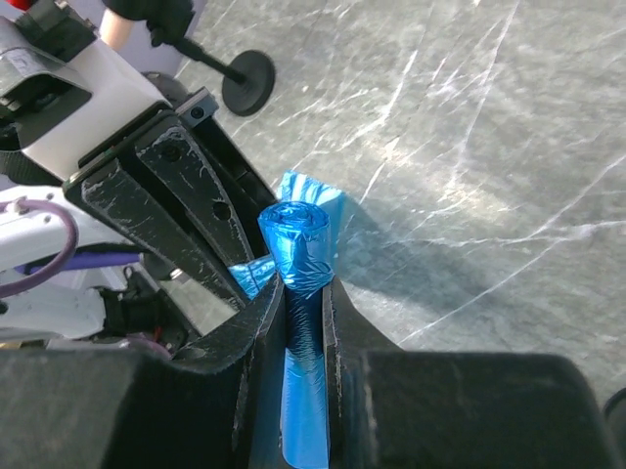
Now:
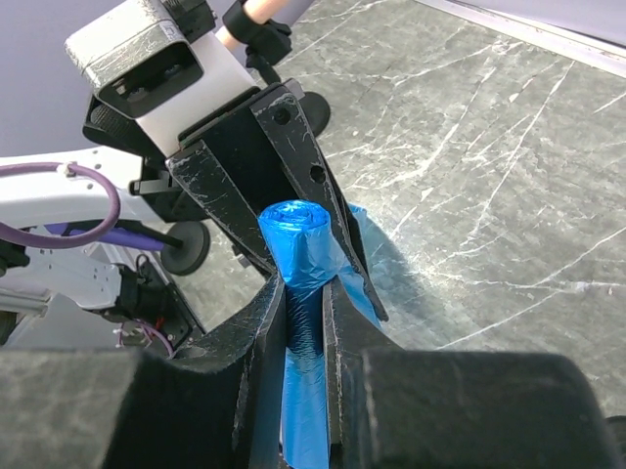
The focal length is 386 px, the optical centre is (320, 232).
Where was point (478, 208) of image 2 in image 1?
[453, 153]
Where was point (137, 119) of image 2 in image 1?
moved
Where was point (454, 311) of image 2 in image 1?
[441, 280]
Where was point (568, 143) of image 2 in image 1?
[554, 45]
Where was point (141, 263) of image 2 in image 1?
[129, 274]
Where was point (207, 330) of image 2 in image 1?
[204, 332]
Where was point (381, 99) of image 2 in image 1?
[327, 39]
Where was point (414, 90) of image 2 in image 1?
[360, 19]
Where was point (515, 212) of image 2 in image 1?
[498, 150]
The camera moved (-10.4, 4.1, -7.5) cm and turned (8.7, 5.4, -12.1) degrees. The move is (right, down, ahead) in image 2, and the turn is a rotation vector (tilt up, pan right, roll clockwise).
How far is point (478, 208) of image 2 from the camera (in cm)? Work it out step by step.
Same point in image 1: (453, 153)
Lens distortion: small
Without the rotation = (453, 153) rotated by (-8.7, -5.4, 12.1) degrees = (419, 238)
Disparity in x = 419 - 478 = -59 px
Pixels from centre = 419 - 320 = 99 px
Depth = (focal length * move right - pixels from centre * move ahead) / disparity = (386 * (-10.4) - 99 * (-7.5)) / (-59) = (-4014.4 - (-742.5)) / (-59) = -3271.9 / (-59) = 55.5 cm
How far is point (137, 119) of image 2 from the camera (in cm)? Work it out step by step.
Same point in image 1: it moved, so can't triangulate
Estimated depth ~ 17.9 cm
